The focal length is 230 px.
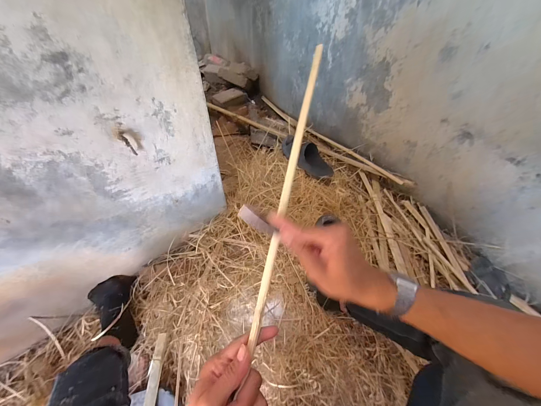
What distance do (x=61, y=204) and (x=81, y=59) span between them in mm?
287

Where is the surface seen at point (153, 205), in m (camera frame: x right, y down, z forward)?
(-0.320, 0.006, 0.623)

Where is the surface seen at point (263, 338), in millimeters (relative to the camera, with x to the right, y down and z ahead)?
(-8, 162, 273)

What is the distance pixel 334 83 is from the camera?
101.7cm

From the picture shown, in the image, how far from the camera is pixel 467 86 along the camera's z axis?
2.193 feet

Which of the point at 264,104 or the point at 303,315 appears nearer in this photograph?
the point at 303,315

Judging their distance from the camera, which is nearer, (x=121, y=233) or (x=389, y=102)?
(x=121, y=233)

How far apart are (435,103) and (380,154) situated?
0.286 m

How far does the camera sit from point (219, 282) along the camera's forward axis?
79.2 centimetres

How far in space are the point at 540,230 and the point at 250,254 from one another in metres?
0.929

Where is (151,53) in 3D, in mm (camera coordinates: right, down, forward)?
(-203, -254, 388)

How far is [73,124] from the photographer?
38.5 centimetres

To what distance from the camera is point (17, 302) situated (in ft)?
1.864

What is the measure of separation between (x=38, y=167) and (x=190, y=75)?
1.039 ft

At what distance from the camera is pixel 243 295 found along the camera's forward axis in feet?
2.595

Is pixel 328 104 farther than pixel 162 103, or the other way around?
pixel 328 104

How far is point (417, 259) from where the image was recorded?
2.796 ft

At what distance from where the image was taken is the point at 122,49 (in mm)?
360

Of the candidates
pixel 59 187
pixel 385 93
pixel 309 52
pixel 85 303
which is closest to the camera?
pixel 59 187

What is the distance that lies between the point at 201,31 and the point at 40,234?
1656 mm

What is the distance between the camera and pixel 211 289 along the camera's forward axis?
30.34 inches

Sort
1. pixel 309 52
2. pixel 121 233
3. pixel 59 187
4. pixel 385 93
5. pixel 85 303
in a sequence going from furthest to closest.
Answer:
pixel 309 52
pixel 385 93
pixel 85 303
pixel 121 233
pixel 59 187

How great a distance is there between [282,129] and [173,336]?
3.396ft
